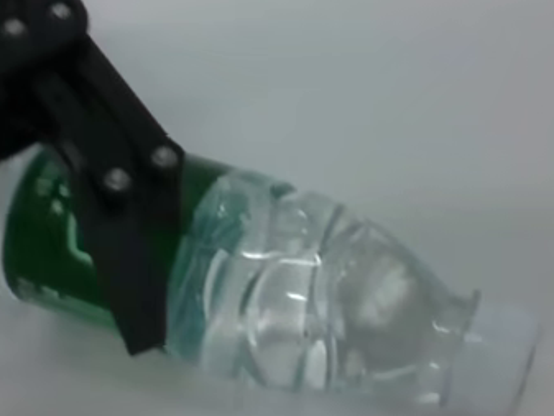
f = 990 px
Camera distance of the surface at <447, 275>, in centimetres?
Roughly 32.6 cm from the viewpoint.
The surface at <308, 397> — depth, in centimetres?
That's 29.9 cm.
As seen in the photo, which lies farther from the camera: the surface at <53, 189> or the surface at <207, 74>?
Looks like the surface at <207, 74>.
